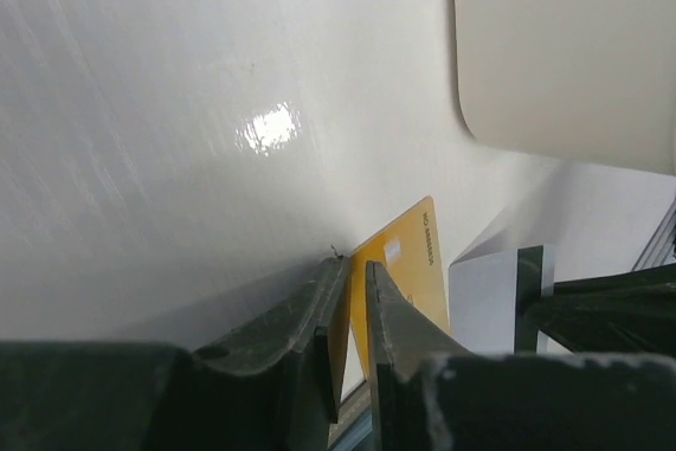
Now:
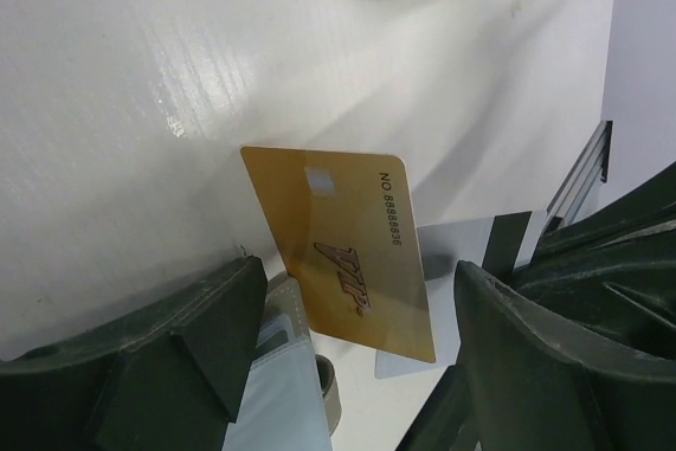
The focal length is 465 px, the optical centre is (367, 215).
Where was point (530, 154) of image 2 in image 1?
[604, 243]
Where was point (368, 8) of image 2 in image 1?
[476, 151]
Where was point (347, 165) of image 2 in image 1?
moved
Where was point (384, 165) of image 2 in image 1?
moved
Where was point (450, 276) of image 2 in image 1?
on the gripper
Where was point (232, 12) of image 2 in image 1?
[379, 178]
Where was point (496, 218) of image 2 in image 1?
moved
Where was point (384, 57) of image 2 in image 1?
[485, 187]
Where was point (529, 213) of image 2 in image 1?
moved
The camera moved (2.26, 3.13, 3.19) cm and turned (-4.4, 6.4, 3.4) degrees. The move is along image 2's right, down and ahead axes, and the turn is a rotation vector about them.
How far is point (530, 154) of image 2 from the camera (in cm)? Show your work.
In image 1: (604, 243)
Lens distortion: small
Corrected for the turn = (604, 243) rotated by (4.4, -6.4, -3.4) degrees = (542, 195)
Disparity in y = 195 - 154 = 41 px
Pixels from centre = 195 - 215 = -20 px
Depth = (focal length * move down - pixels from centre * move ahead) / disparity = (465 * 3.13 - (-20) * 3.19) / 41 = (1455.45 - (-63.8)) / 41 = 1519.25 / 41 = 37.1 cm
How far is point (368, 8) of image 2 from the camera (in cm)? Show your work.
In image 1: (476, 151)
Lens distortion: small
Corrected for the turn = (476, 151) rotated by (4.4, -6.4, -3.4) degrees = (419, 111)
Disparity in y = 111 - 8 = 103 px
Pixels from centre = 111 - 215 = -104 px
Depth = (focal length * move down - pixels from centre * move ahead) / disparity = (465 * 3.13 - (-104) * 3.19) / 103 = (1455.45 - (-331.76)) / 103 = 1787.21 / 103 = 17.4 cm
